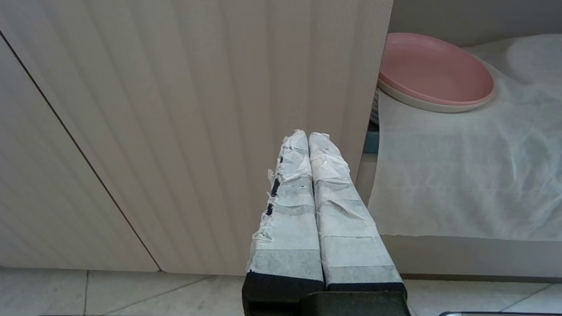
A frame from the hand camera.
(1) distance from camera to the ribbed cabinet door at (169, 106)? Don't use digits.
Solution: Thirty-six centimetres.
(2) How far does the spot at (307, 117) sit from the spot at (68, 101)? Don't use digits.
Solution: Twenty-nine centimetres.
(3) Can you tell if the spot at (25, 125) is more than 60 centimetres away from the camera?
Solution: Nope.
(4) Depth to the spot at (511, 176), please. Don't use digits.
Solution: Forty-four centimetres.
(5) need distance the ribbed cabinet door at (169, 106) to the spot at (25, 125)
Don't use digits.
Solution: Twenty centimetres.
